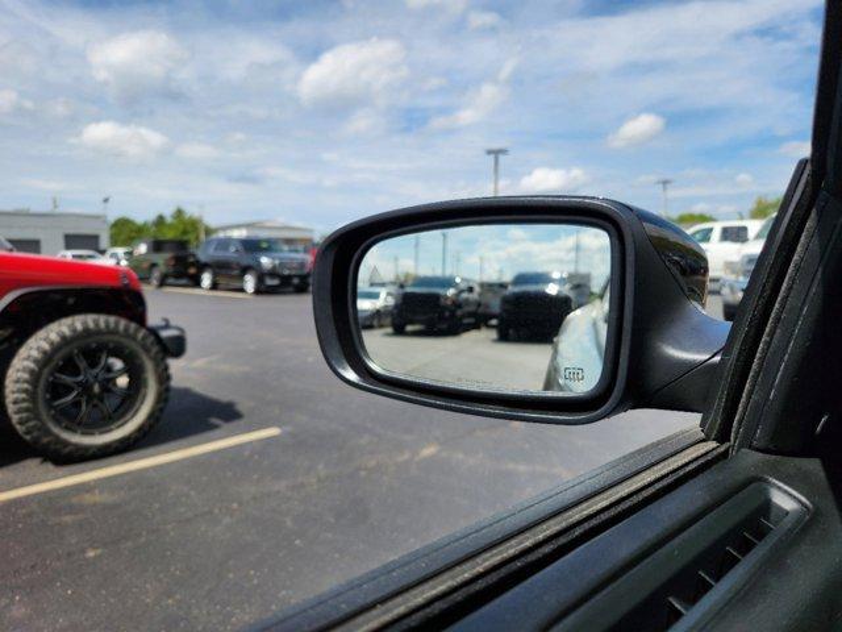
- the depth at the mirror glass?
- 624 mm
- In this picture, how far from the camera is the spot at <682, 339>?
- 536 mm
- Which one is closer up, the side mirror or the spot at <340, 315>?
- The side mirror
